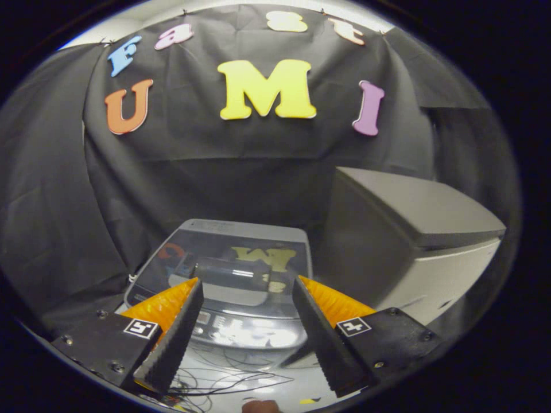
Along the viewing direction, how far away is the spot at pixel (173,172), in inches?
17.8 in
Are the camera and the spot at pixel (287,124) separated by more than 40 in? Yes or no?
no
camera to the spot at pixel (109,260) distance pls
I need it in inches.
20.9 in
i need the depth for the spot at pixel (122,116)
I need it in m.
0.352 m
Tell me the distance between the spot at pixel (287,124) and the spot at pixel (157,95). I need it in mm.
386 mm
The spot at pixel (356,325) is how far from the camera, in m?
0.066 m
